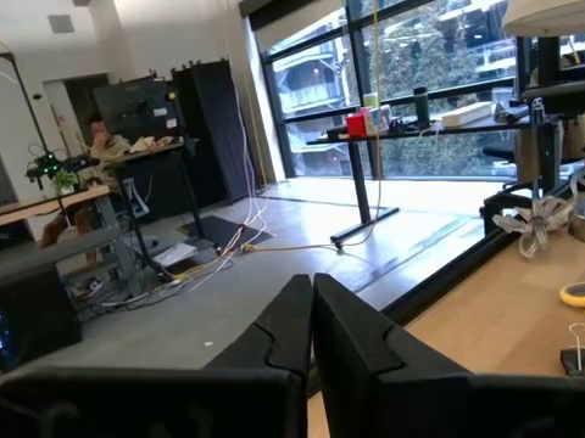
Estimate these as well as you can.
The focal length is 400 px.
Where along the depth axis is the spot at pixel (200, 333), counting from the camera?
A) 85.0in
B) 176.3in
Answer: A)
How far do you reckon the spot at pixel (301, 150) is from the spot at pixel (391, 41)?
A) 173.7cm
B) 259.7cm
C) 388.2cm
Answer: A)
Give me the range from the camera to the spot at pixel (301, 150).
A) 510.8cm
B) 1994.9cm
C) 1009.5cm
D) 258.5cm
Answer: A)
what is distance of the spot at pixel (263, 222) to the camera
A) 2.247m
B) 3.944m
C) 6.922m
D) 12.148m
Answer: B)
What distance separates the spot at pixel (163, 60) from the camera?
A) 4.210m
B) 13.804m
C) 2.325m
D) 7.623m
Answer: A)
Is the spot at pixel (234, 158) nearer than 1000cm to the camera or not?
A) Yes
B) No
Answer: A)
